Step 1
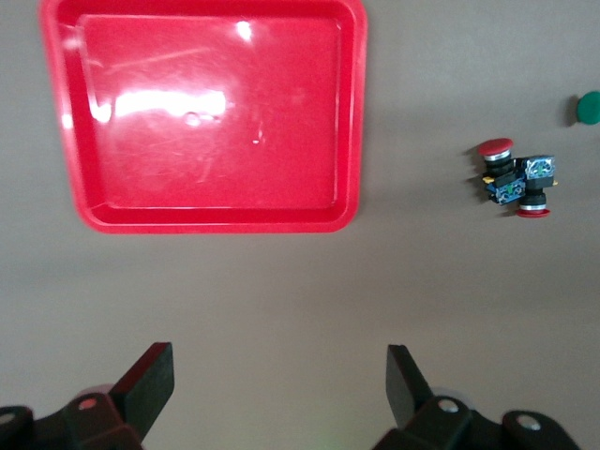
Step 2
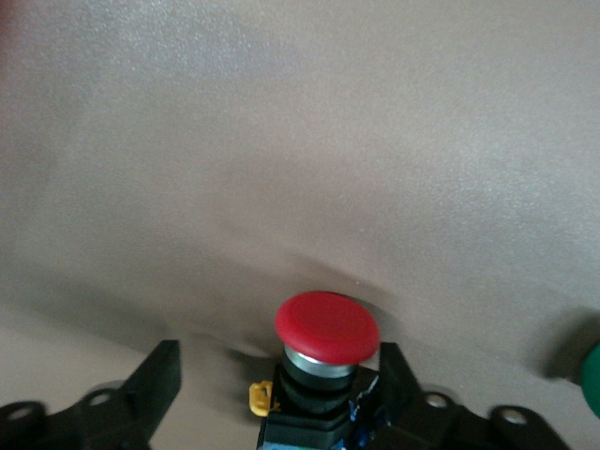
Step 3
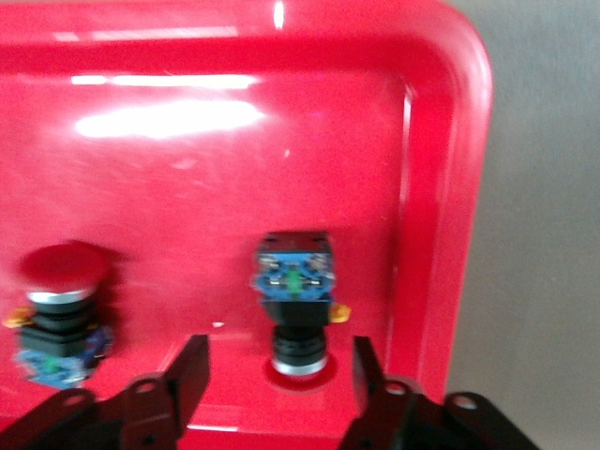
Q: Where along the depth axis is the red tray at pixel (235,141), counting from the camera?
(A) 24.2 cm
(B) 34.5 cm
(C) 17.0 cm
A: C
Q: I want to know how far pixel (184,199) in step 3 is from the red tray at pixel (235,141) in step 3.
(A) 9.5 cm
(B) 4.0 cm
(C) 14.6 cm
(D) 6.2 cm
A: B
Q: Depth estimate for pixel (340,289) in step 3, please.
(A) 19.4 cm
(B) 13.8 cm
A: A
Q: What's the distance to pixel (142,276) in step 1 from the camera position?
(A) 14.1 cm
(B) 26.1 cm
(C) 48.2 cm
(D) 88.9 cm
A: C
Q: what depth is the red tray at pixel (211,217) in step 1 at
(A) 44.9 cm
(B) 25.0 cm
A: A
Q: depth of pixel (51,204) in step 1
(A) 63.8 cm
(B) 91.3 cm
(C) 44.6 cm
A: C
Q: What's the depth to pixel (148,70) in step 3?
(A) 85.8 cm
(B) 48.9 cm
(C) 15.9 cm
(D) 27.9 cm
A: C
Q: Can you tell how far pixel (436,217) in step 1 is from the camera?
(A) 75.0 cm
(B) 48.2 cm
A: B
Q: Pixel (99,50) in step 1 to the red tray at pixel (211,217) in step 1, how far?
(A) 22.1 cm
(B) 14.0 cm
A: A
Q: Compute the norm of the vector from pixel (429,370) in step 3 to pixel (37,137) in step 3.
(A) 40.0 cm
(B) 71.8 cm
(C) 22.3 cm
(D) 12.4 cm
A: C
